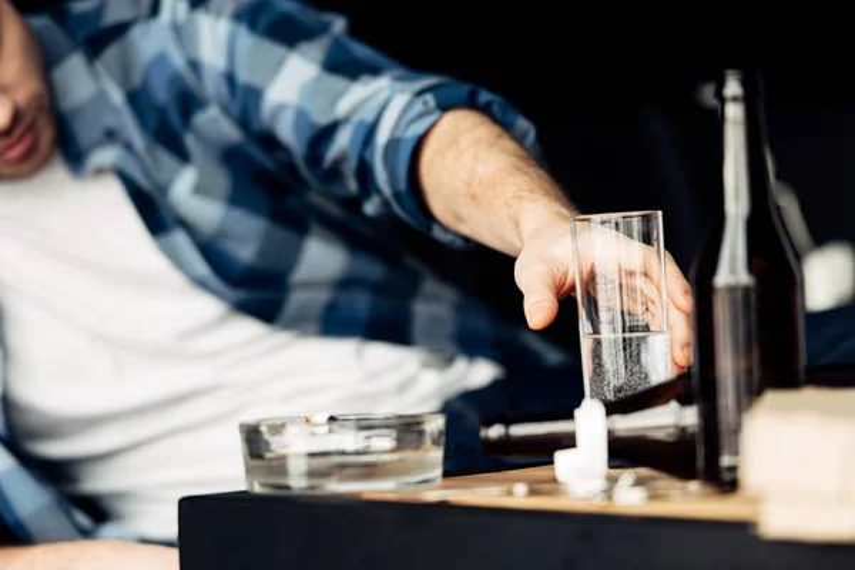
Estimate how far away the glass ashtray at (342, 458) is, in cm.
153.8
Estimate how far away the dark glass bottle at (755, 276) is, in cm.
143.6
